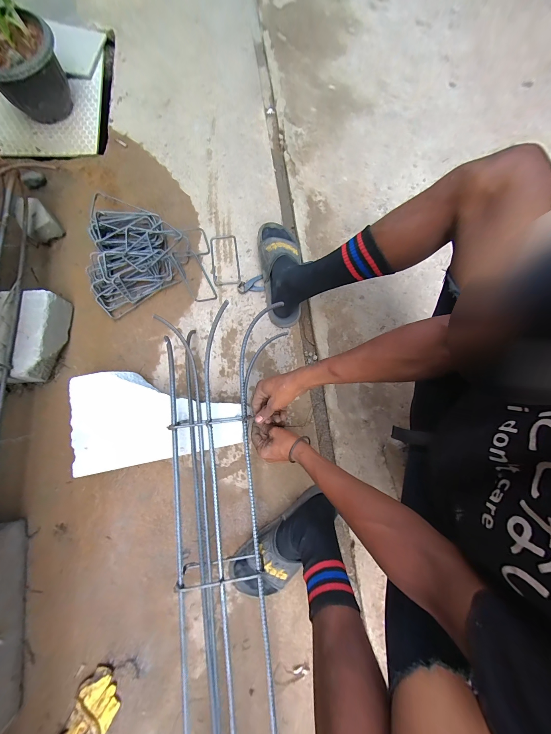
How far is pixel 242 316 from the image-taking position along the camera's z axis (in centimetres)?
67.3

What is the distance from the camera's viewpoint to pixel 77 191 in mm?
763

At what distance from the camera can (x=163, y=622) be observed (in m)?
0.522

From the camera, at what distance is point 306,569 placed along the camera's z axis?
1.426ft

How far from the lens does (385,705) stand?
0.904 ft

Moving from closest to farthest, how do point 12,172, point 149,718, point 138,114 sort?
point 149,718
point 12,172
point 138,114

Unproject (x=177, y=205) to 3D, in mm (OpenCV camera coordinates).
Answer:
(-283, -467, 736)

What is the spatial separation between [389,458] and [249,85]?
129.0 centimetres

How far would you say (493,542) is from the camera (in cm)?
23.1

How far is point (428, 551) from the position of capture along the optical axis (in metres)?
0.293

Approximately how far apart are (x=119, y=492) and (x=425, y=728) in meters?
0.589

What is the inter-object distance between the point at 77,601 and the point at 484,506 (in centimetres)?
74.4

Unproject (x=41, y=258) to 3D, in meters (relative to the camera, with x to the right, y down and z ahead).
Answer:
(-0.649, -0.302, 0.706)

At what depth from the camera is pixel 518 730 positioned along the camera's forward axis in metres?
0.171

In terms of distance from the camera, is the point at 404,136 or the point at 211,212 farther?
the point at 404,136

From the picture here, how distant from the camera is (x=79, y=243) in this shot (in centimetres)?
72.8

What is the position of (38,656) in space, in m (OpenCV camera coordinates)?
(-0.461, 0.566, 0.501)

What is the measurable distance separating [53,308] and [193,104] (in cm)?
81.4

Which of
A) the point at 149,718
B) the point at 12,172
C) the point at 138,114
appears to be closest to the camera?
the point at 149,718

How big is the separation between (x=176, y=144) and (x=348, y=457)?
1.057 meters

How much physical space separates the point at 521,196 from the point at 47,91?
3.818 feet

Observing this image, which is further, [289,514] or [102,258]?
[102,258]
